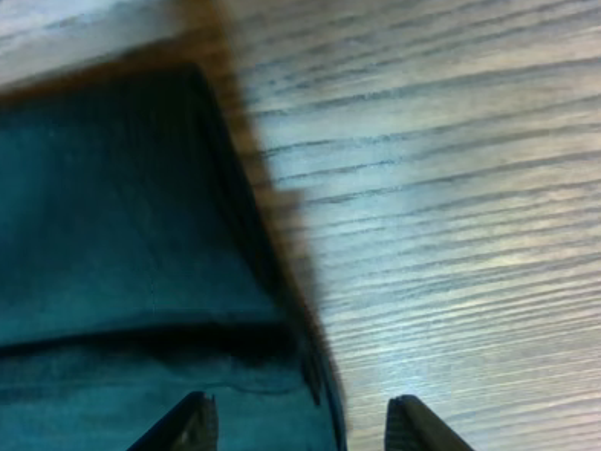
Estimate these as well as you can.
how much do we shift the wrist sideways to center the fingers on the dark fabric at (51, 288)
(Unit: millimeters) left 75
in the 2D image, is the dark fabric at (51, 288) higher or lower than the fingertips higher
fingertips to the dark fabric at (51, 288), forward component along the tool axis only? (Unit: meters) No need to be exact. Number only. 0.06
